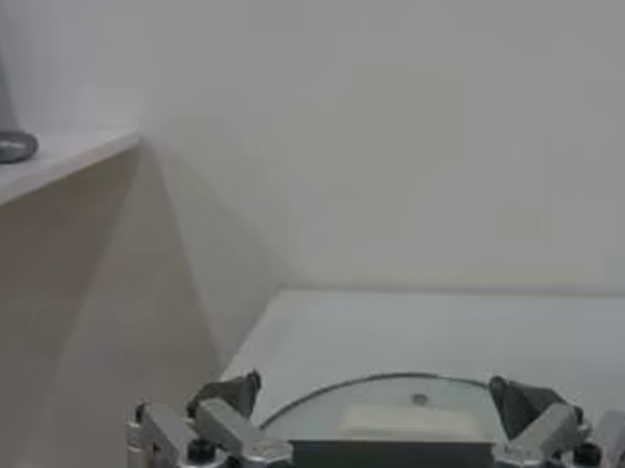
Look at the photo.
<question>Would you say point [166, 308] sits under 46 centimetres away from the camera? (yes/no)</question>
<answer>No.</answer>
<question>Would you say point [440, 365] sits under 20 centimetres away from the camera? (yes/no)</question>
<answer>No.</answer>
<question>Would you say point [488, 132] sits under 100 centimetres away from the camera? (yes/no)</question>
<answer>Yes.</answer>
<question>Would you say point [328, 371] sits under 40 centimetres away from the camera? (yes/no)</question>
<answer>No.</answer>
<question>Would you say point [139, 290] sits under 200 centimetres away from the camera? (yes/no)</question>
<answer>Yes.</answer>
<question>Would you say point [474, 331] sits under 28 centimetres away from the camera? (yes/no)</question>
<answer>No.</answer>
